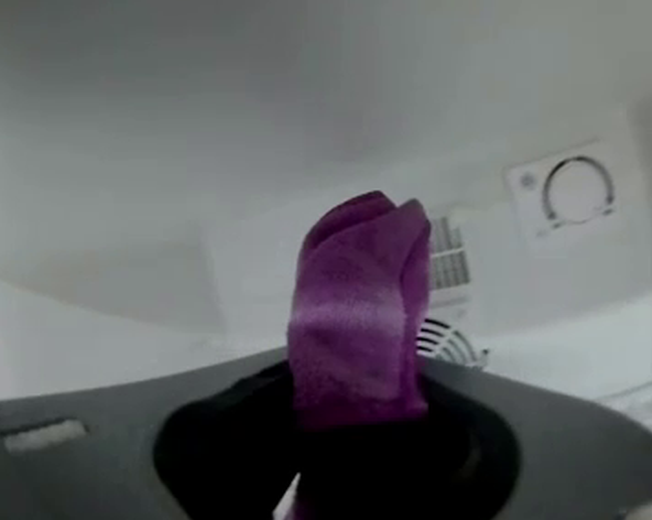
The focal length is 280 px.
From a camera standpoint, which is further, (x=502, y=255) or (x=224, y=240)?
(x=224, y=240)

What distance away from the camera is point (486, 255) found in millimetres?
146

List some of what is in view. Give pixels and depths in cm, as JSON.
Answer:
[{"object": "cloth", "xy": [361, 299], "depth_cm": 8.9}, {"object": "round vent", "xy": [453, 339], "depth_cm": 15.7}, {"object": "thermostat dial", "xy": [577, 191], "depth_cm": 11.6}]

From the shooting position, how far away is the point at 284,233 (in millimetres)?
202

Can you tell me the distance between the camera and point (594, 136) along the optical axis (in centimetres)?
10.4

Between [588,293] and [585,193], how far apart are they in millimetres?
57

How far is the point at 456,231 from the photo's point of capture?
0.150 m

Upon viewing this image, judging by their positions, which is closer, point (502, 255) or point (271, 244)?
point (502, 255)

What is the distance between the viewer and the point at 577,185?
11.5cm

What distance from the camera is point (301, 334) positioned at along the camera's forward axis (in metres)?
0.089

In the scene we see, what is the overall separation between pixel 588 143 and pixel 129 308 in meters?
0.317

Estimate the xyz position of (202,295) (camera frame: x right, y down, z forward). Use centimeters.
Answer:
(-11.1, 3.4, 24.1)

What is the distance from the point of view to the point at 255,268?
0.225 meters

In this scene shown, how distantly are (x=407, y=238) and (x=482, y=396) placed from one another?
0.200 feet

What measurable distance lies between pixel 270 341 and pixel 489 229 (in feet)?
0.619

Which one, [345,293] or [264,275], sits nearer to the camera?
[345,293]

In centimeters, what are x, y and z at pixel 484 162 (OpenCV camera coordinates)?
(8.9, -5.3, 13.4)

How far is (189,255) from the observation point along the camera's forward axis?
0.234 m
